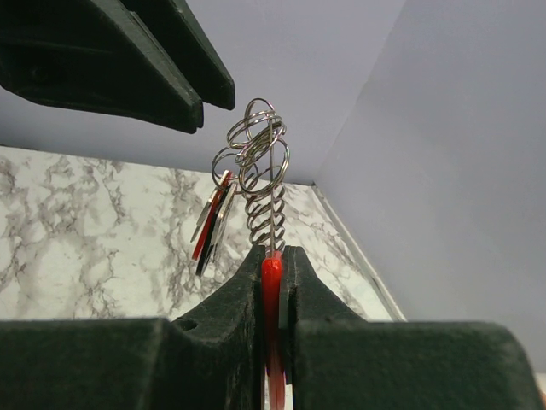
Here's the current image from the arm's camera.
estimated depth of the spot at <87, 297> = 51cm
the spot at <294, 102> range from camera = 86cm
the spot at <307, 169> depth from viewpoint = 101cm
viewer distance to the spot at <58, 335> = 3cm
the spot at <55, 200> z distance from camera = 62cm
